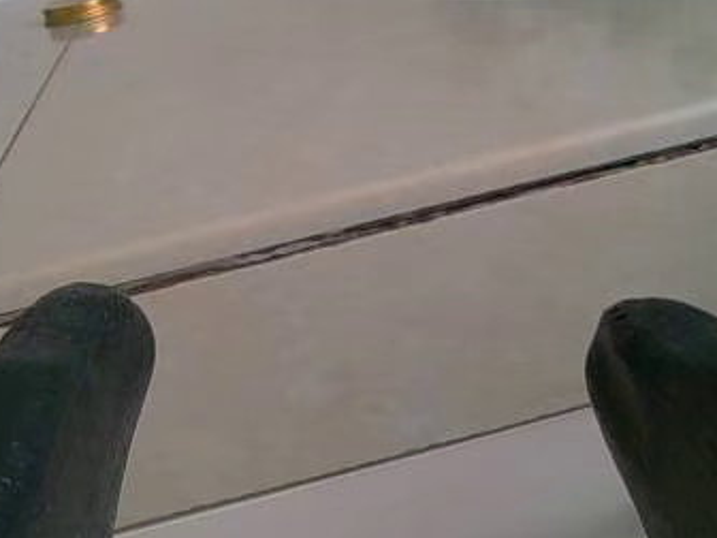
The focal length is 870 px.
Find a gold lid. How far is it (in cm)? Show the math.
Position in the image: (92, 11)
Edge pixels: (48, 27), (121, 3)
Apparent size = √((121 − 48)² + (27 − 3)²) = 77 px
True size ≈ 4.9 cm
Distance = focal length × true size / apparent size = 870 × 4.9 / 77 = 55.4 cm
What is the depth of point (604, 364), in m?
0.10
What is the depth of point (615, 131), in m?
0.22
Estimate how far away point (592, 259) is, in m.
0.23
